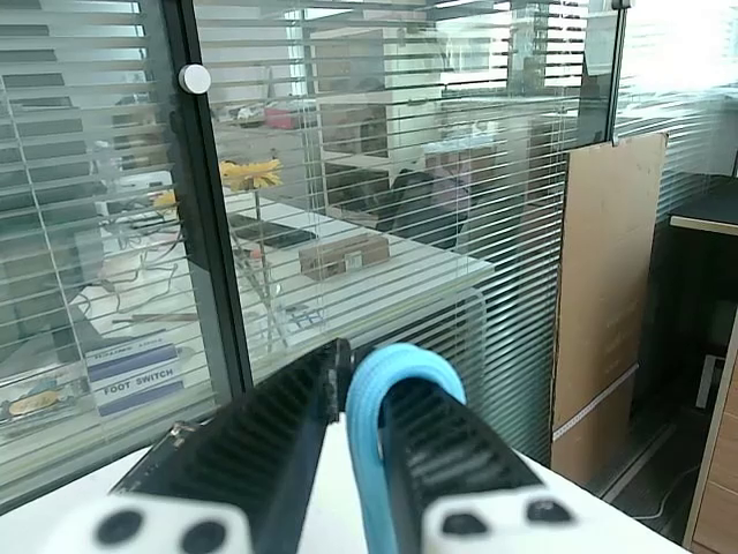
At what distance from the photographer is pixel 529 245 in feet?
3.984

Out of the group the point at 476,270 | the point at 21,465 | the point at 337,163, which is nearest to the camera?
the point at 21,465

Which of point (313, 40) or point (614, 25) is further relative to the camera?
point (614, 25)

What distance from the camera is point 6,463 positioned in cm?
61.1

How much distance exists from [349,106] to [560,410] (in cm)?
104.5

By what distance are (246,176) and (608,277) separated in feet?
3.640

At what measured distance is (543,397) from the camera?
140.6 cm

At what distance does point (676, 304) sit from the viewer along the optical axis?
6.024 feet

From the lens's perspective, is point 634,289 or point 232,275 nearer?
point 232,275

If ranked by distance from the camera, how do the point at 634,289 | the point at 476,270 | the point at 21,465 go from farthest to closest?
the point at 634,289 > the point at 476,270 > the point at 21,465

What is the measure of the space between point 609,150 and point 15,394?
1306mm

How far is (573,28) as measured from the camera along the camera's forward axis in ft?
3.770

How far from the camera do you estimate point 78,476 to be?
2.183 ft

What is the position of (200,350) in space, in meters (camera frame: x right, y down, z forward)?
(-0.255, 0.103, 0.736)

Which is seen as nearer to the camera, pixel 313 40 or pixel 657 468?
pixel 313 40

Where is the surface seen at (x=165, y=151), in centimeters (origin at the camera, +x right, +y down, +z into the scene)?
(-26.7, -15.6, 64.6)

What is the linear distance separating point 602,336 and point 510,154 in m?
0.698

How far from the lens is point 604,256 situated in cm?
141.8

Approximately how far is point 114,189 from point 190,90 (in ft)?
0.489

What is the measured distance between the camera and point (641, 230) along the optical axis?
1.532 m

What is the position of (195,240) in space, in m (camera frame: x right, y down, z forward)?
(-0.245, -0.049, 0.688)

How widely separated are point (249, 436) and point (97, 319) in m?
0.640

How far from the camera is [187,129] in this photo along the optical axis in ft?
2.085
